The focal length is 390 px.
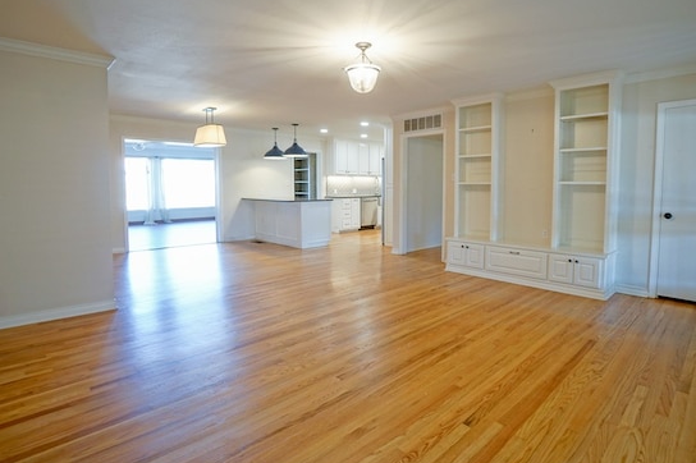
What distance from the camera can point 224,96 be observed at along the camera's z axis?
223 inches

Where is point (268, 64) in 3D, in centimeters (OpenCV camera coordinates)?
(-83, -176, 411)

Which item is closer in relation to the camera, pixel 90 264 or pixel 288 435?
pixel 288 435

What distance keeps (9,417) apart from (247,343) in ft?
4.70

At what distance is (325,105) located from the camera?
6.18 m

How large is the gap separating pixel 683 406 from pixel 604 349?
780mm

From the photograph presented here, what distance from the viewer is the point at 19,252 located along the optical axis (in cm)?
372

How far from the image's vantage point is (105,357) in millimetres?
3082

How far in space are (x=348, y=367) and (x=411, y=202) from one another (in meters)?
4.83

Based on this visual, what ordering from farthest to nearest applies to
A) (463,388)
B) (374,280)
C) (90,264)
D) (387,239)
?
1. (387,239)
2. (374,280)
3. (90,264)
4. (463,388)

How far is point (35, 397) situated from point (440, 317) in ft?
10.1

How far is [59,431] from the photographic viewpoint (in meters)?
2.18

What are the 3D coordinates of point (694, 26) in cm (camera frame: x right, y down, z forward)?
(279, -165, 295)

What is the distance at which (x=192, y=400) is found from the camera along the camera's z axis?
2.44 meters

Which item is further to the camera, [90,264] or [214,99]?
[214,99]

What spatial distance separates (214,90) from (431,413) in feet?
15.7

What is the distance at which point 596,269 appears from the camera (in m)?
4.27

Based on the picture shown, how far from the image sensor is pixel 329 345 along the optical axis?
10.5ft

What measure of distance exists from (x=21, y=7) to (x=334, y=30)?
2.24 meters

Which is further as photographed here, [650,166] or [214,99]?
[214,99]

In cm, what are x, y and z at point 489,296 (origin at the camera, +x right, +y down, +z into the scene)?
(165, 75, 449)

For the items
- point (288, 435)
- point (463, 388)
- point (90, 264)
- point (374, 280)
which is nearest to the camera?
point (288, 435)

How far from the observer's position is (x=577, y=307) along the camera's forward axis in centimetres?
404
